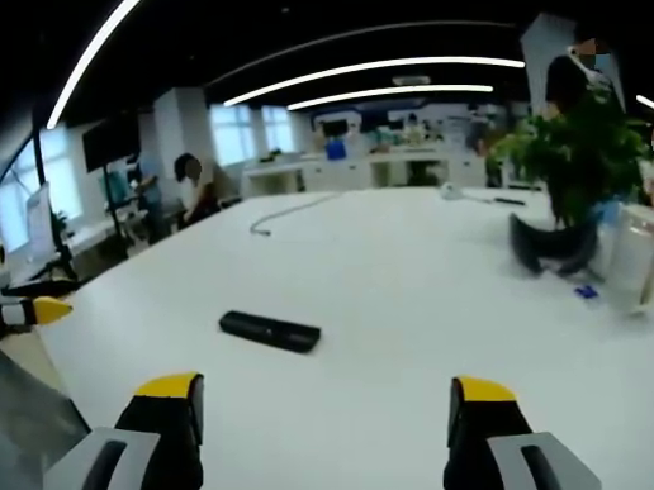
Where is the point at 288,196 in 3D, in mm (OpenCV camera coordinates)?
(-180, -224, 1230)

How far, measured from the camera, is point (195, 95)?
3285mm

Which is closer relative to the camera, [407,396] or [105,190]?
[407,396]

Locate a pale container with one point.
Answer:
[629,265]

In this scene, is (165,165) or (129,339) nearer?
(129,339)

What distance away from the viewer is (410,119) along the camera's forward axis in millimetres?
4993

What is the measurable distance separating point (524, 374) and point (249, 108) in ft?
19.49

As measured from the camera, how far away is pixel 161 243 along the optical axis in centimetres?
84.1

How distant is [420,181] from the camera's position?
4.48 metres

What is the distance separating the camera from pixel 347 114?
5308 mm

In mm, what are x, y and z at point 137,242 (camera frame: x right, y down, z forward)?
(-1641, -28, 1912)

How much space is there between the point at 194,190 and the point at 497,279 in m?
2.38

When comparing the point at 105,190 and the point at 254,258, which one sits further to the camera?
the point at 105,190

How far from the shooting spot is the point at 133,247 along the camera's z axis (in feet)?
6.07

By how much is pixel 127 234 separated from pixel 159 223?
19.70 inches

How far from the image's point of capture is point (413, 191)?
0.98 meters

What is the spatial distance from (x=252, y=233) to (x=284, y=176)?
2916mm

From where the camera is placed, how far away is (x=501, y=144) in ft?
1.52
